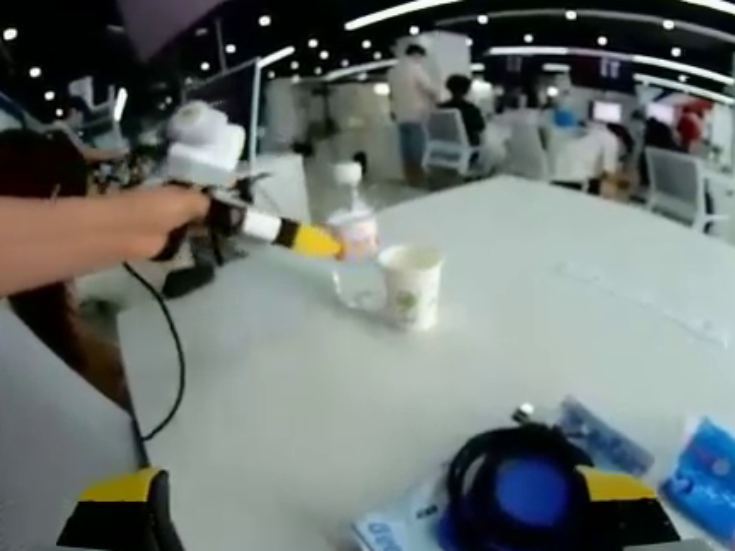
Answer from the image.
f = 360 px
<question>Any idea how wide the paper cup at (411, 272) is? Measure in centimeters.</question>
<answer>Roughly 5.7 centimetres.</answer>
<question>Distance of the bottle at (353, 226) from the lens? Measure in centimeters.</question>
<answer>Roughly 41.0 centimetres.</answer>
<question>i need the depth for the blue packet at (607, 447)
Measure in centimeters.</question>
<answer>Roughly 21.8 centimetres.</answer>
